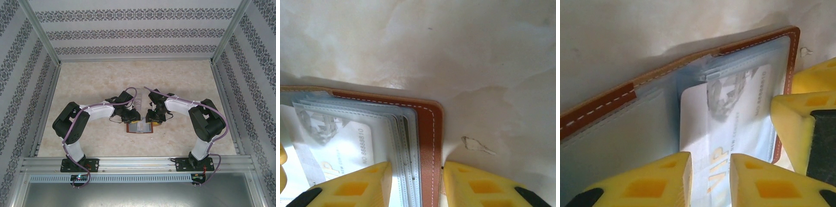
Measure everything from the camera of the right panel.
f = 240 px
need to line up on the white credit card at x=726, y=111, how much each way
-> 7 mm to the right / 9 mm up
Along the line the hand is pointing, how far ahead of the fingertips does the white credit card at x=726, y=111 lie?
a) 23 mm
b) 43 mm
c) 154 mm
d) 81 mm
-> a
